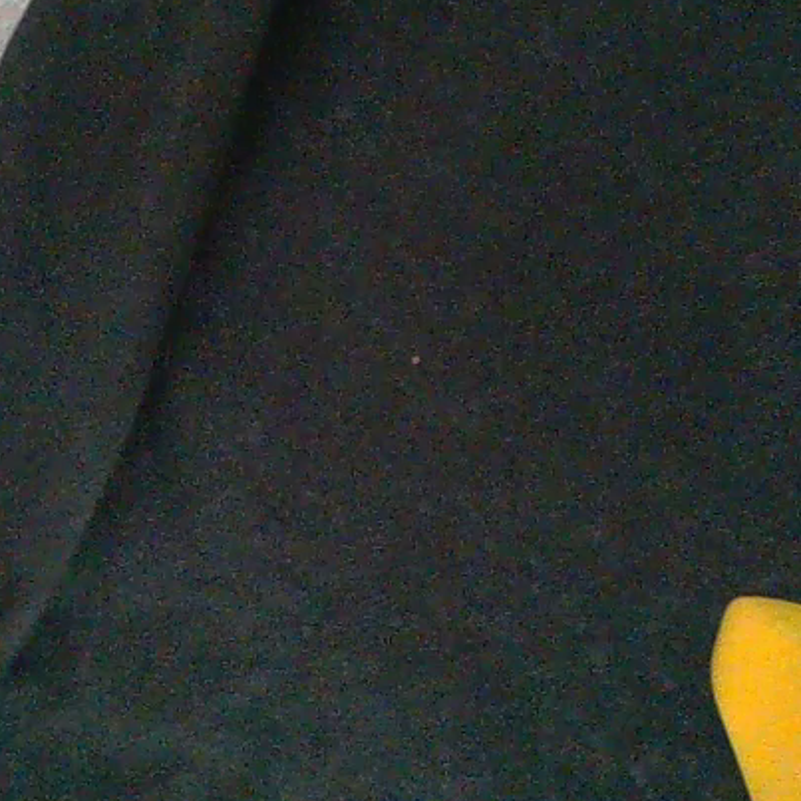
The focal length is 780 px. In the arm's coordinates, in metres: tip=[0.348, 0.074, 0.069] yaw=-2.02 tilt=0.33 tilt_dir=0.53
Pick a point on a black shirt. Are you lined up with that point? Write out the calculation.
Black shirt: pixel (491, 271)
Where the gripper would land: (418, 466)
Offset right in the picture: about 0.011 m
Offset up in the picture: about 0.035 m
Picture right, in the arm's axes = (cos(yaw), sin(yaw)) = (cos(-2.02), sin(-2.02)) = (-0.434, -0.901)
Picture up, in the arm's axes = (-sin(yaw), cos(yaw)) = (0.901, -0.434)
Move = offset right * picture right + offset up * picture up = 0.011 * (-0.434, -0.901) + 0.035 * (0.901, -0.434) = (0.027, -0.025) m
New position = tip + move = (0.348, 0.074) + (0.027, -0.025) = (0.375, 0.049) m
Distance to move = sqrt(0.027^2 + (-0.025)^2) = 0.037 m
Lined up (within 0.02 m)? 0.037 >= 0.02, so no
